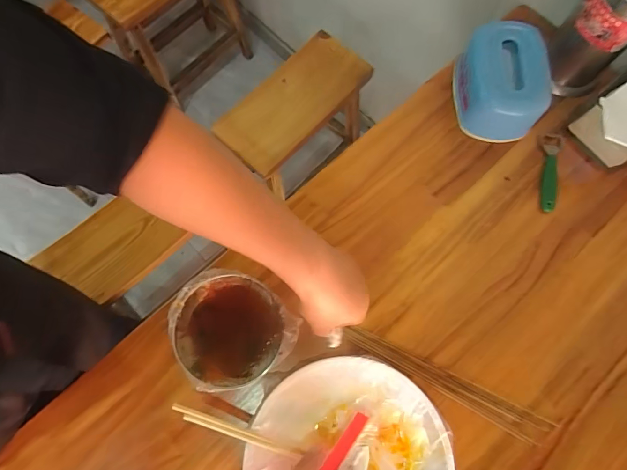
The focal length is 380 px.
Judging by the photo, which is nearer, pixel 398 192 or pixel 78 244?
pixel 398 192

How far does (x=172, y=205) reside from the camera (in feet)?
1.085

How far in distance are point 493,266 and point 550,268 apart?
0.083 m

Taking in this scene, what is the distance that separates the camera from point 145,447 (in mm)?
490

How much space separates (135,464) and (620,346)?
26.62 inches

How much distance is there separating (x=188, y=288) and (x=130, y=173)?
0.197 meters

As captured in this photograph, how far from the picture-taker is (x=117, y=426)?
499 mm

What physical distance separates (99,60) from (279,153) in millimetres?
713

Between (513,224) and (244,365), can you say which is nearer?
(244,365)

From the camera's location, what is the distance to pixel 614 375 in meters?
0.520

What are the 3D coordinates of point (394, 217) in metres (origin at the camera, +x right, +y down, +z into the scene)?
(0.125, -0.027, 0.581)

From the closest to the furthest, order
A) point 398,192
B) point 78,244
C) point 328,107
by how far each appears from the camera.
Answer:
point 398,192
point 78,244
point 328,107

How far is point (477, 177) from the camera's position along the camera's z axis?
0.603 m

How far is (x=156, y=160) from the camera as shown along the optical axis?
31.1cm

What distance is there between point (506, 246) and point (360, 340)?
0.263m

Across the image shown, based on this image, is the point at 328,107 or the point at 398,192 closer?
the point at 398,192

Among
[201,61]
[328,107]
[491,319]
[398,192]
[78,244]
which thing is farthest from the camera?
[201,61]

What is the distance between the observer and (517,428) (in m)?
0.496

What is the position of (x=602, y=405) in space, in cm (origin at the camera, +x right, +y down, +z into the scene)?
(39.0, 23.0, 50.9)

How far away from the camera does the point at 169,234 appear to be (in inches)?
34.95

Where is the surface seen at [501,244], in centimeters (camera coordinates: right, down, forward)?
(28.4, 1.5, 57.0)

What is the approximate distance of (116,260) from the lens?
2.835 feet

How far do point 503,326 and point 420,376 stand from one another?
0.143 metres
